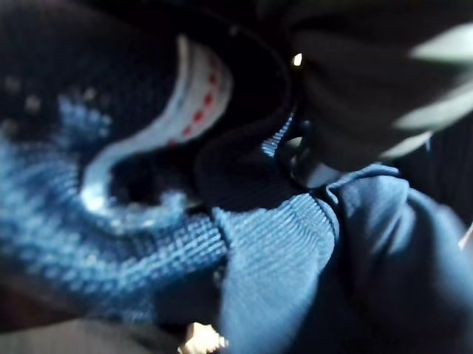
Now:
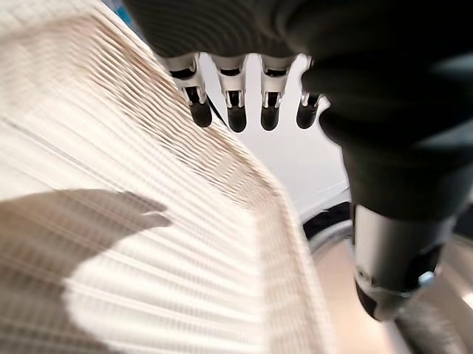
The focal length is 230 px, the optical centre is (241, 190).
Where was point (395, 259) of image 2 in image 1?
on the gripper
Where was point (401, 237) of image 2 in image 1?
on the gripper
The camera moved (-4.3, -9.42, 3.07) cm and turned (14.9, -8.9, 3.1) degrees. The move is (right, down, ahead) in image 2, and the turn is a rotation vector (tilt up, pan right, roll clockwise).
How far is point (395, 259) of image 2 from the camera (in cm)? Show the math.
Same point in image 1: it moves with the camera, so can't triangulate
Depth by eye ≈ 7.3 cm
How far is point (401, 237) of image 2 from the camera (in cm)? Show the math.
Same point in image 1: it moves with the camera, so can't triangulate
Depth by eye ≈ 6.7 cm
